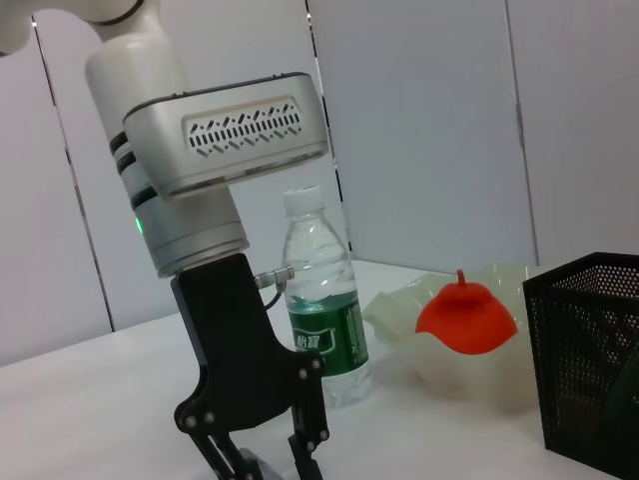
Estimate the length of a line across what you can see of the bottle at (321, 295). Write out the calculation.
Real span ≈ 17.8 cm
Opposite edges: (302, 188), (341, 405)
Apparent span = √((341 - 302)² + (405 - 188)²) = 220 px
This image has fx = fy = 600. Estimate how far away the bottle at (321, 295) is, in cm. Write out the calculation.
Distance from the camera = focal length · real span / apparent span = 600 · 17.8 / 220 = 48.5 cm
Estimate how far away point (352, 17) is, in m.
0.901
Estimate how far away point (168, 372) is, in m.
0.659
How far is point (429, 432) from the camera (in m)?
0.428
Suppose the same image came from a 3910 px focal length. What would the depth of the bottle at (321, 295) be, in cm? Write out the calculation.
Distance from the camera = focal length · real span / apparent span = 3910 · 17.8 / 220 = 316.4 cm
